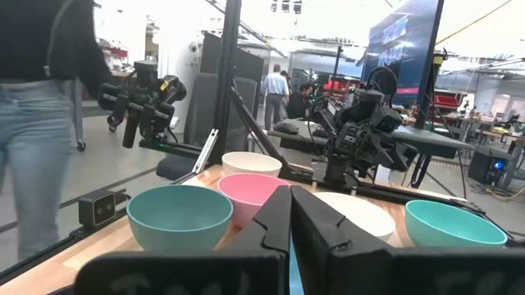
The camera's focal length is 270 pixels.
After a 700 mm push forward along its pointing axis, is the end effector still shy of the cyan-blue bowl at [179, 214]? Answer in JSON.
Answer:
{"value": false}
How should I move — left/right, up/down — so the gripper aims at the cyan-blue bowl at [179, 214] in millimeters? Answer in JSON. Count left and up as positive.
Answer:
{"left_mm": 152, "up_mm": -203}
